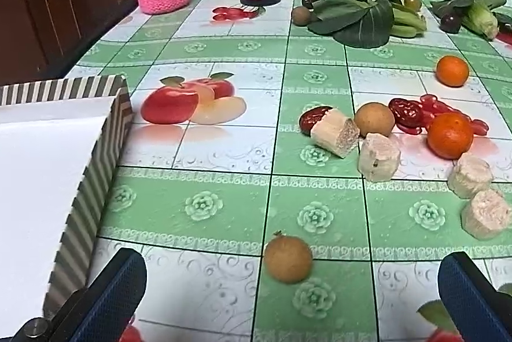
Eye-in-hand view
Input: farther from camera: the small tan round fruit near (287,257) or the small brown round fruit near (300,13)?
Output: I'd go with the small brown round fruit.
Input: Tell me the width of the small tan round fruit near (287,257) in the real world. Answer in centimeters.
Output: Roughly 2.3 cm.
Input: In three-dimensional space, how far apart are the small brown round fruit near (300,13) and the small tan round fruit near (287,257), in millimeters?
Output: I get 303 mm.
